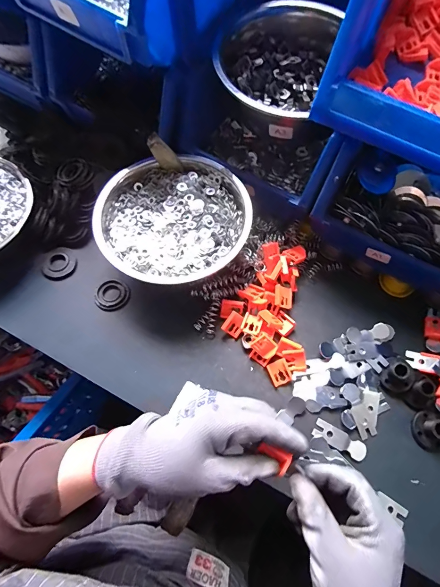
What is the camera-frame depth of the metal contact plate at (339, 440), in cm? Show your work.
Edge pixels: (314, 427), (366, 455)
Actual size across the line of sight ≈ 6.8 cm
Apparent size = √((366 − 314)² + (455 − 427)²) = 59 px
Focal length ≈ 320 px
Depth = focal length × actual size / apparent size = 320 × 6.8 / 59 = 36.9 cm
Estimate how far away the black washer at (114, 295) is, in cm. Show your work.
Edge pixels: (94, 296), (130, 296)
Actual size across the line of sight ≈ 4.8 cm
Apparent size = 130 − 94 = 36 px
Depth = focal length × actual size / apparent size = 320 × 4.8 / 36 = 42.7 cm
